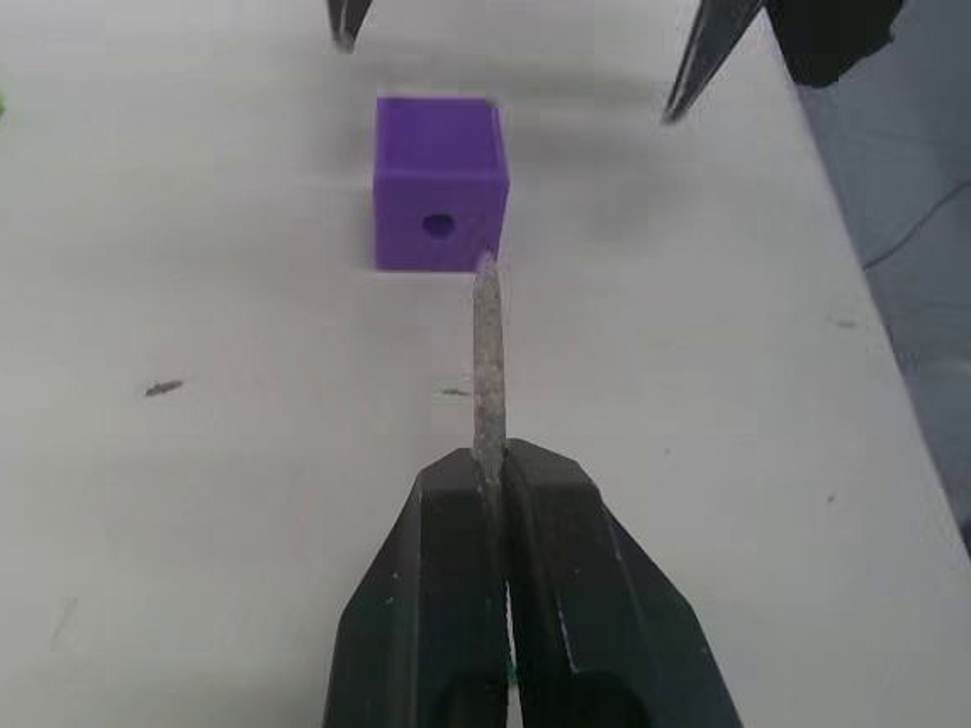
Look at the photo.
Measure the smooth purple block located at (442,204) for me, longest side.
39 millimetres.
